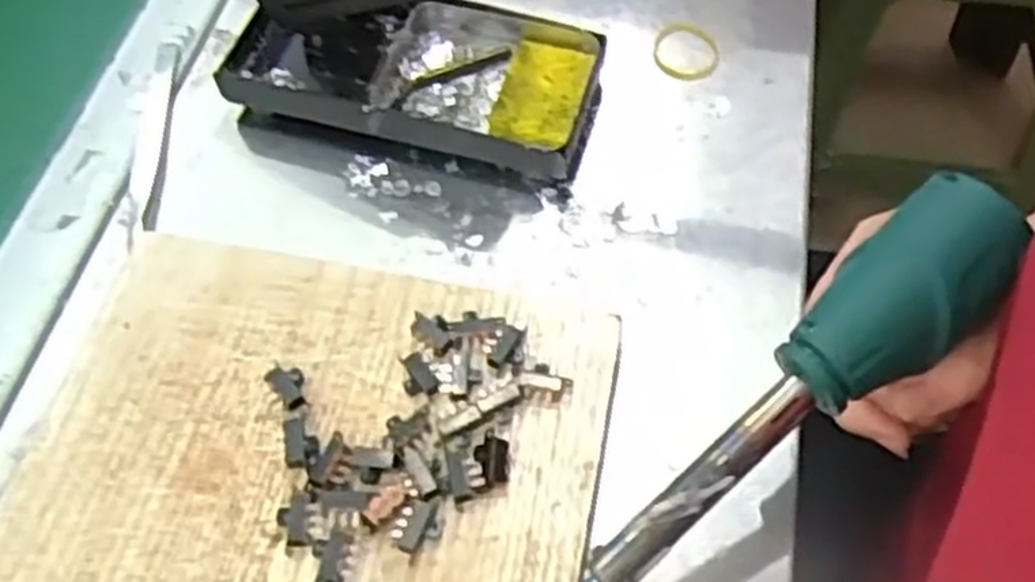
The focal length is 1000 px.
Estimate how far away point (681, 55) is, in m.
0.474
